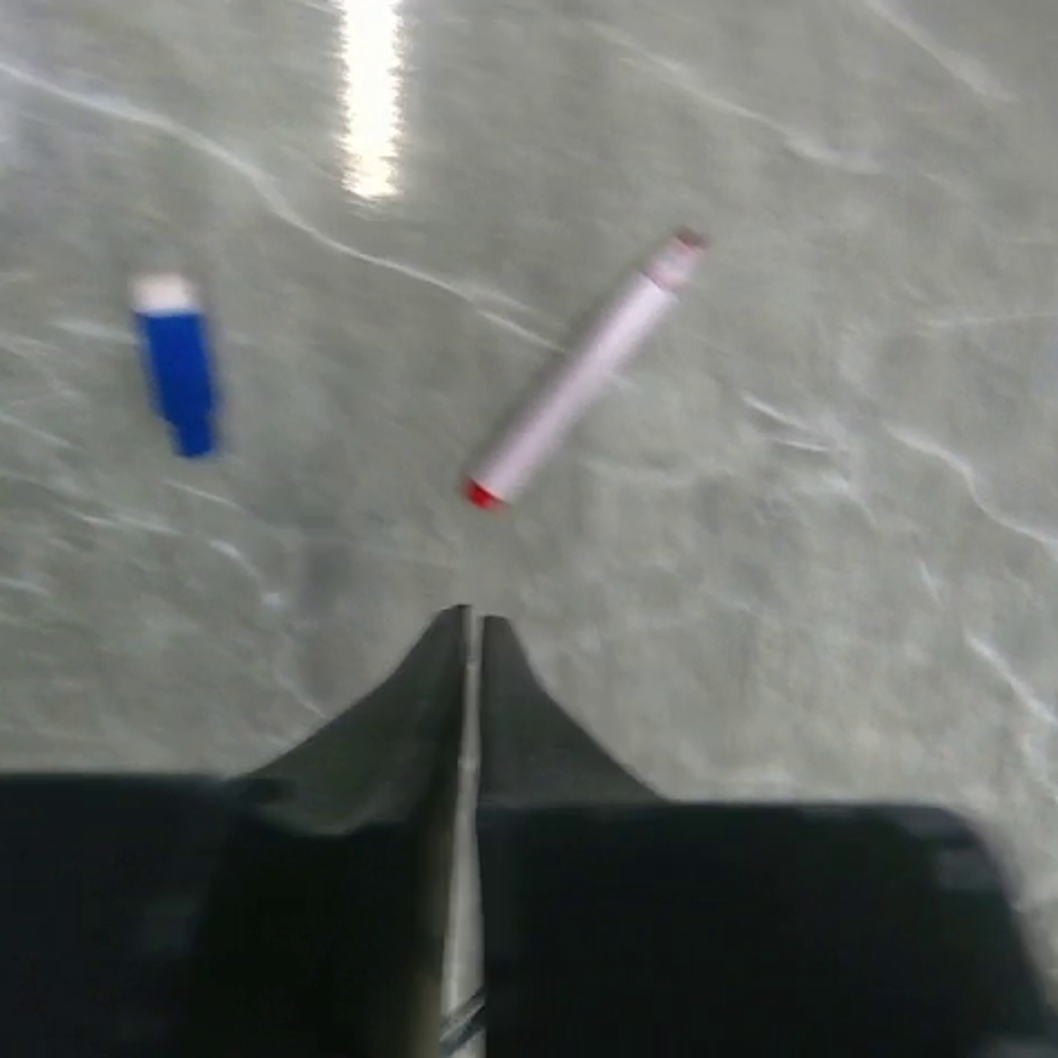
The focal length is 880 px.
Input: To bring the white pen at x=641, y=304 toward the blue pen at x=170, y=322, should the gripper drag it leftward in the image?
1: yes
2: no
Output: 1
Input: If the camera were centred on the blue pen at x=170, y=322 and should pan to centre the white pen at x=641, y=304, which pan direction would be an error, left or right?
1: right
2: left
Output: 2
